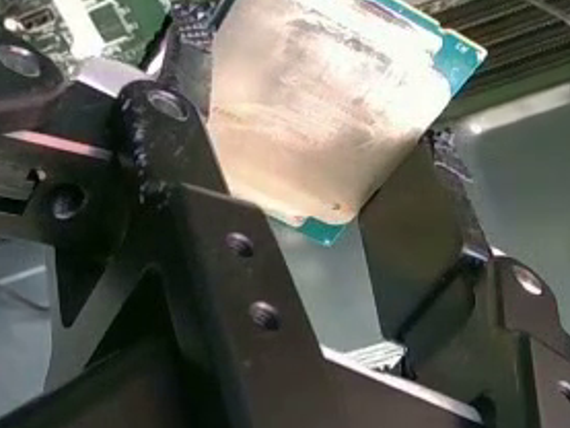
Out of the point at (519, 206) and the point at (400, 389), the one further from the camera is the point at (519, 206).
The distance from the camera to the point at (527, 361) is 99 millimetres.
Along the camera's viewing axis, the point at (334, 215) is 160 millimetres out.
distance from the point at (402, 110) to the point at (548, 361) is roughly 59 millimetres
